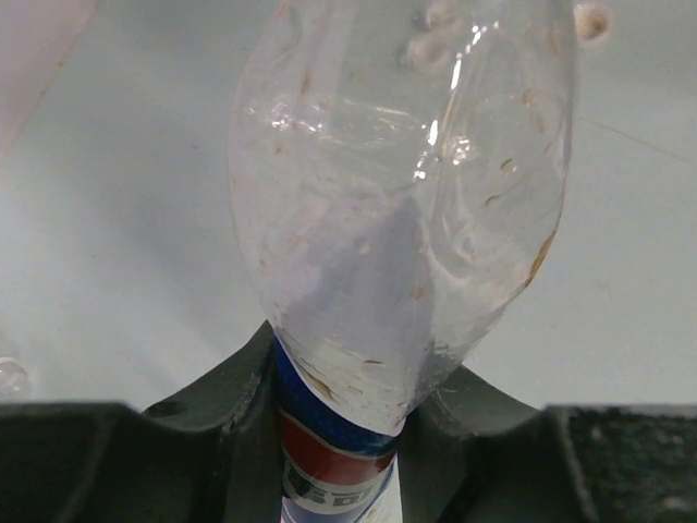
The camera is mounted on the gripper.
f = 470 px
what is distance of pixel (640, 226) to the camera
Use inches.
11.4 inches

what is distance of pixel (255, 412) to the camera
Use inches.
2.9 inches

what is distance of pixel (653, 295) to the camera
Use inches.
10.9 inches

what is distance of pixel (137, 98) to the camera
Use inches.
19.0 inches

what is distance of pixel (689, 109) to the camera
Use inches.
11.6 inches

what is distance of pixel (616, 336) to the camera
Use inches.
11.0 inches

